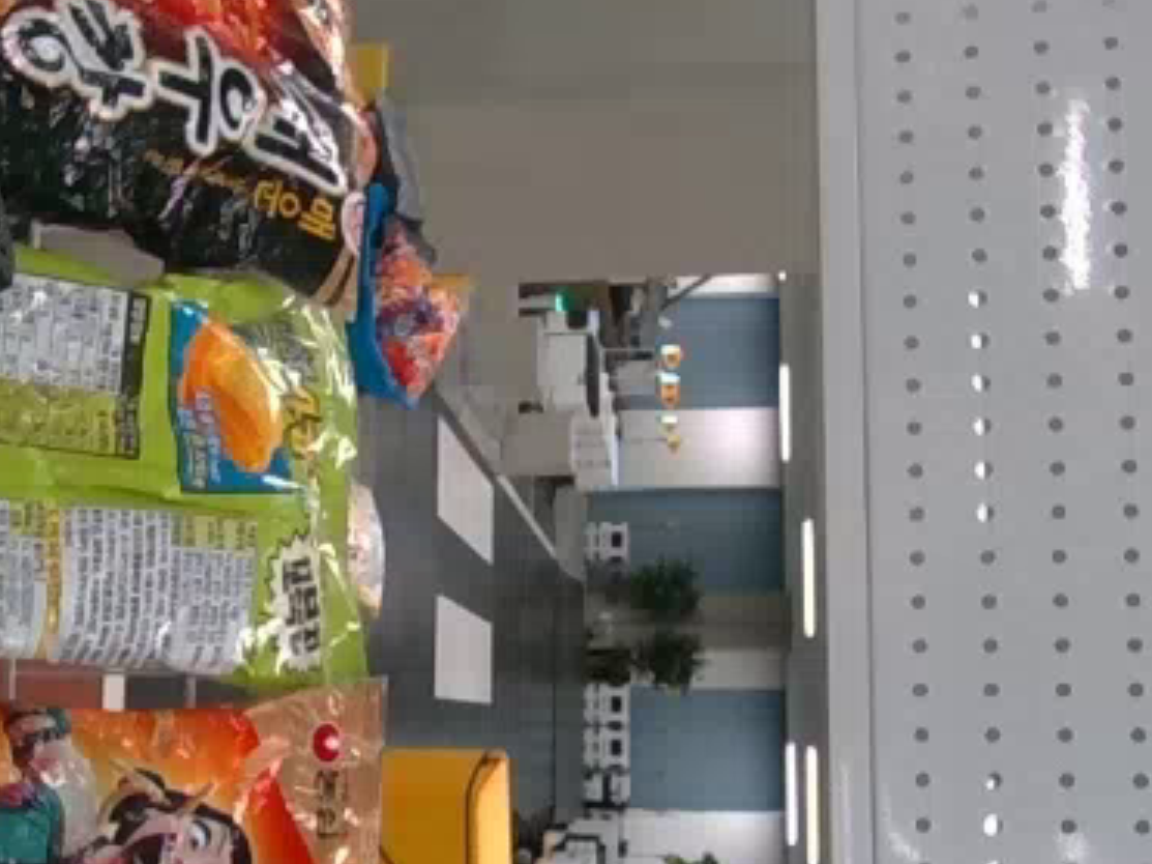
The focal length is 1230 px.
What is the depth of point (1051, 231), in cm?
43.9
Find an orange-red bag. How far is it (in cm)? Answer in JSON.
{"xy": [194, 846], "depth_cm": 42.2}
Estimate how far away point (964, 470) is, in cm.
43.3
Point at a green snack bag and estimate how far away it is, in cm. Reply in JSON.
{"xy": [69, 467], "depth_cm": 40.6}
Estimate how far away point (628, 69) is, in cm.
174.6
